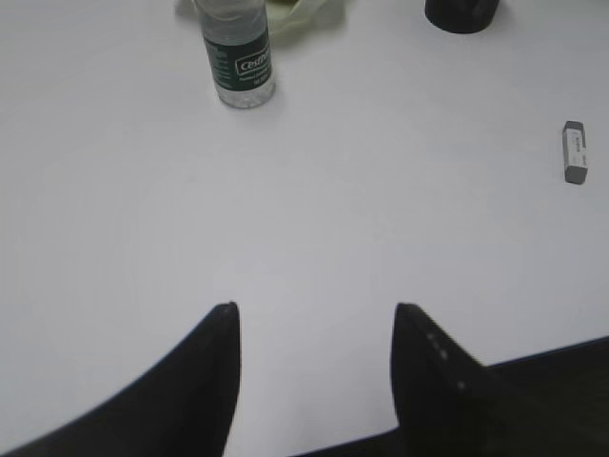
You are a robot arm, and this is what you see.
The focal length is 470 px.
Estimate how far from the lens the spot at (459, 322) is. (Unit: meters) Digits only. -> 0.347
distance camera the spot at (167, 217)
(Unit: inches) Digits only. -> 15.7
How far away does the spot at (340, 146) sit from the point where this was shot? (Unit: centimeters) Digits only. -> 43.9
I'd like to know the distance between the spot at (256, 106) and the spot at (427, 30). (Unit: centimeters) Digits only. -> 21.7
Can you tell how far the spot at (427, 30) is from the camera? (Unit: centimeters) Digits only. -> 52.5
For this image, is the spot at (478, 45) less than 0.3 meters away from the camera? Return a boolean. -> False
